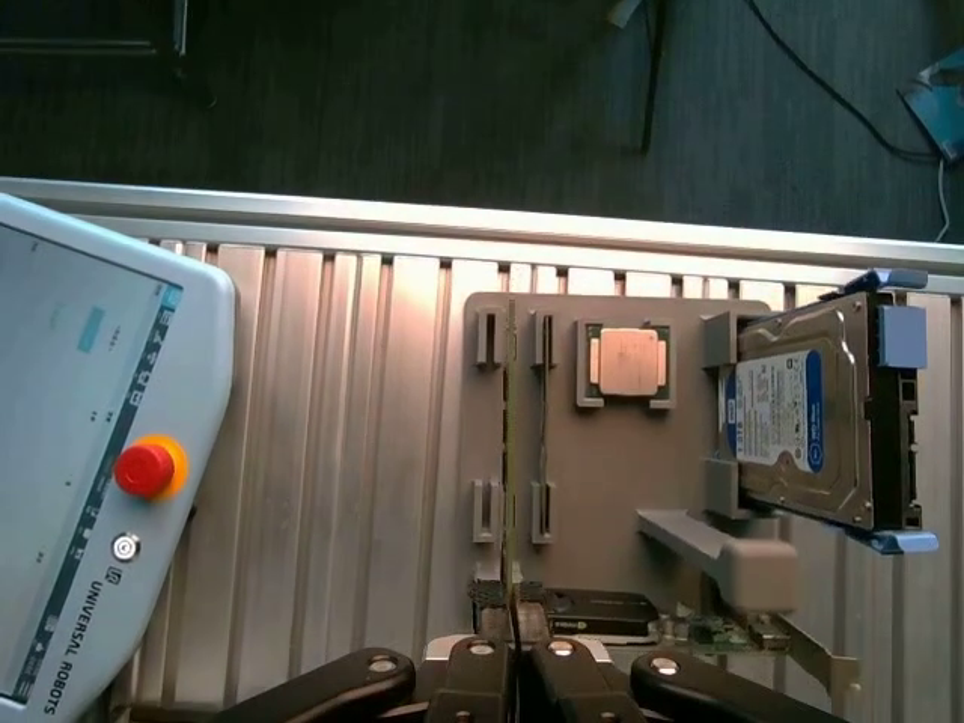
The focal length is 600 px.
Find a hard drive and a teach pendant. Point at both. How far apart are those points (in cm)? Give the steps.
Hard drive: at (806, 405), depth ≈ 28.8 cm
Teach pendant: at (91, 482), depth ≈ 35.4 cm
Offset in the image plane ≈ 39.7 cm
Depth offset = 35.4 − 28.8 = 6.6 cm
Distance = √(offset in the image plane² + depth offset²) = √(39.7² + 6.6²) = 40.2 cm
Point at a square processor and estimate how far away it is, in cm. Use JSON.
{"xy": [628, 362], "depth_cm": 38.1}
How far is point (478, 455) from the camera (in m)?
0.389
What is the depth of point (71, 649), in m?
0.344
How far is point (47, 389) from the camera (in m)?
0.360
